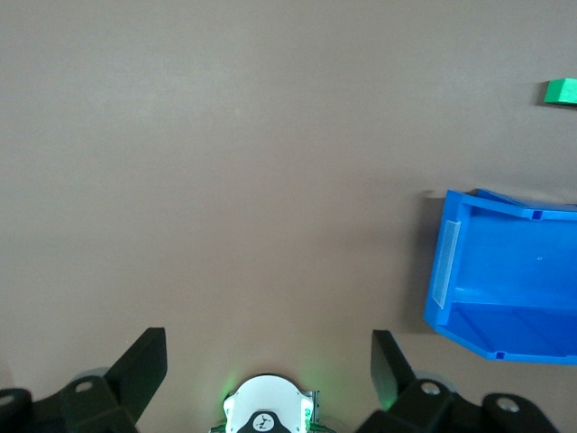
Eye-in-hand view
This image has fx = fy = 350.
Operator: Camera-to-table near [268, 362] range, in millimetres?
Robot: Looks like 713 millimetres.
Operator: The spot at [41, 155] — depth, in millimetres?
Robot: It's 614 millimetres away.
Operator: Could you estimate how far the spot at [452, 198] is from the camera, in millimetres?
Robot: 575 millimetres from the camera.
Operator: Tell me the distance from the viewpoint to the spot at [223, 68]. [millimetres]
Robot: 572 millimetres.
Operator: Between the spot at [490, 345] and the spot at [208, 254], how much farther out is the latter, in millimetres?
Robot: The spot at [208, 254] is 115 millimetres farther back.
Operator: In this picture, how far from the camera is the spot at [547, 99], in millimetres?
Robot: About 570 millimetres.
Operator: Guess how far the spot at [174, 69] is from the lens. [millimetres]
Robot: 574 millimetres from the camera.
